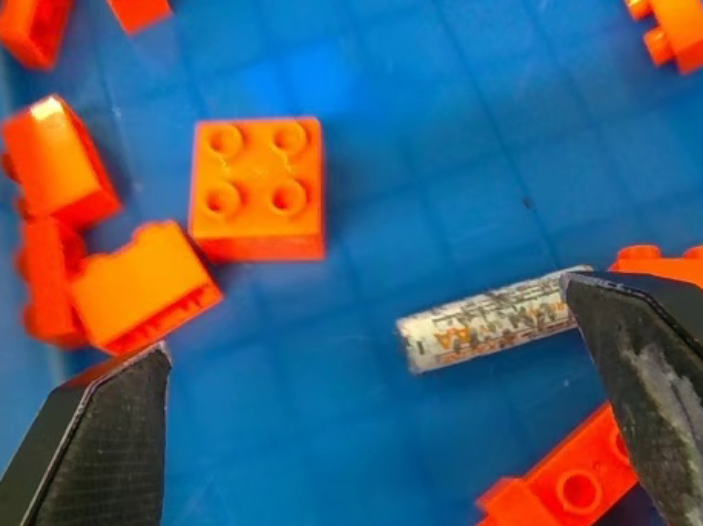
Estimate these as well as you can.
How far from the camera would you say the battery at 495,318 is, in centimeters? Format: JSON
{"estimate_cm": 14.1}
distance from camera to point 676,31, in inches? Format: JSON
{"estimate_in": 6.6}
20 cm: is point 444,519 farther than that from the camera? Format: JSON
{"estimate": false}
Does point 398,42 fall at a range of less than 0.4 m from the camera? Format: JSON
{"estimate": true}
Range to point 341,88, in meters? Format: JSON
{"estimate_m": 0.176}
